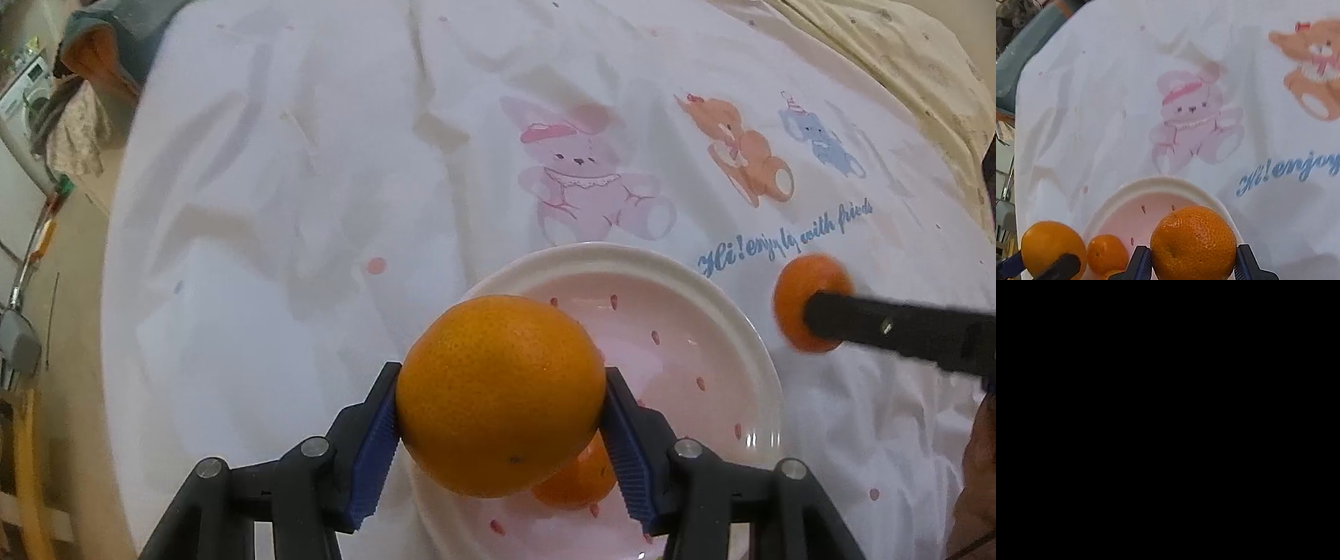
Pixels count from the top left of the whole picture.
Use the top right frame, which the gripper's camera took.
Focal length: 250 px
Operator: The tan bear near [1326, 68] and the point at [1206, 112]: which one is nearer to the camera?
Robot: The tan bear near [1326, 68]
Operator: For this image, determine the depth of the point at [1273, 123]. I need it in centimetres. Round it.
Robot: Around 20 cm
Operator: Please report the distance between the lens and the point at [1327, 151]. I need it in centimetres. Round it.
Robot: Around 17 cm
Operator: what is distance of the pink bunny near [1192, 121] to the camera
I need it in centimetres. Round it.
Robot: Around 28 cm
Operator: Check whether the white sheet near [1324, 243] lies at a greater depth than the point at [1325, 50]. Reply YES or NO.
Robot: NO
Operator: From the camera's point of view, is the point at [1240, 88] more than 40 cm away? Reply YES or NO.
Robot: NO
